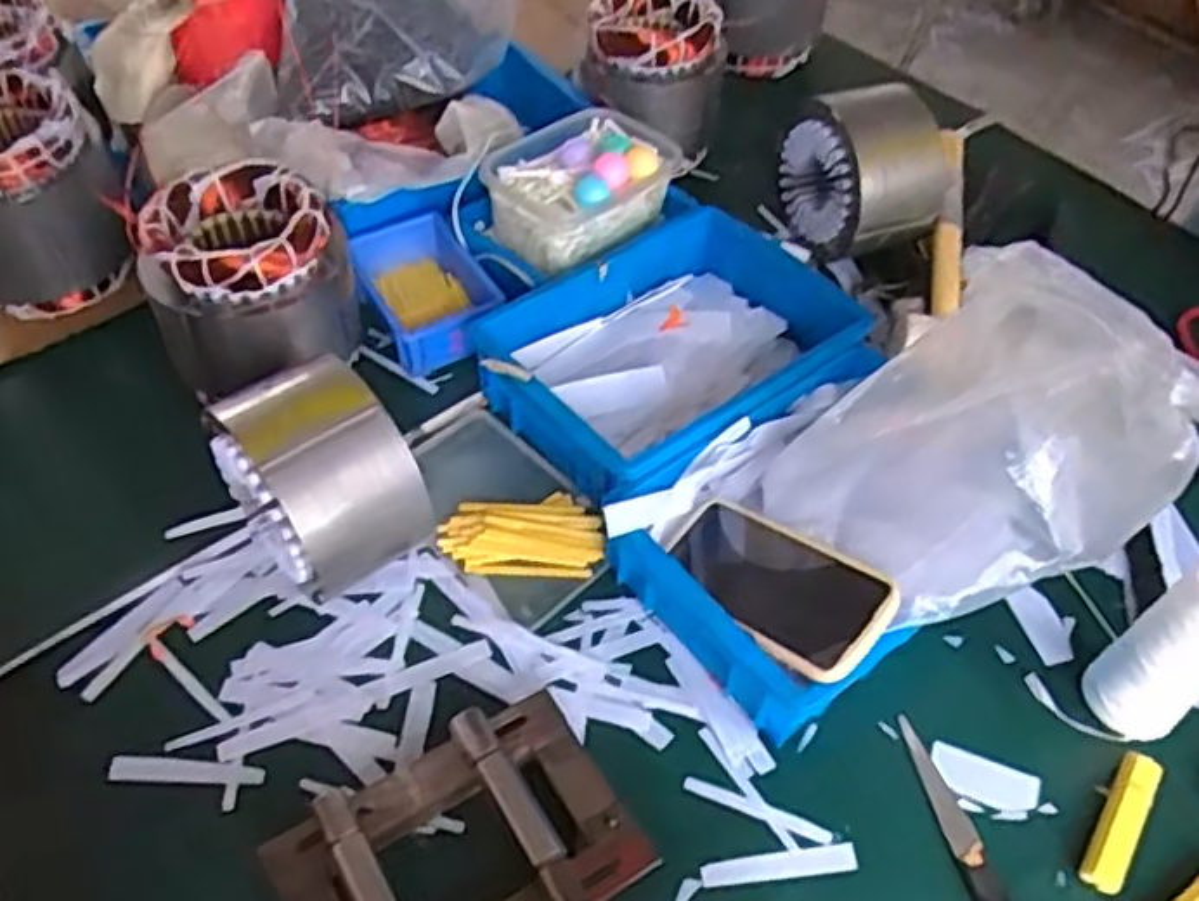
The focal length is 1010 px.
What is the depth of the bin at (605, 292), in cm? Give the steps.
Endpoints: (519, 435), (783, 249)
Actual size: about 26.9 cm
Size in pixels = sqrt((783 - 519)^2 + (435 - 249)^2) = 323 px
Distance = focal length * actual size / size in pixels = 1010 * 26.9 / 323 = 84.1 cm
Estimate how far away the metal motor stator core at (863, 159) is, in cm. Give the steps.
Endpoints: (863, 86), (863, 253)
Actual size: about 15.8 cm
Size in pixels = 253 - 86 = 167 px
Distance = focal length * actual size / size in pixels = 1010 * 15.8 / 167 = 95.6 cm
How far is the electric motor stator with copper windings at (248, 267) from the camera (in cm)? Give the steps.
Endpoints: (207, 169), (271, 375)
Actual size: about 17.1 cm
Size in pixels = sqrt((271 - 207)^2 + (375 - 169)^2) = 216 px
Distance = focal length * actual size / size in pixels = 1010 * 17.1 / 216 = 80.0 cm
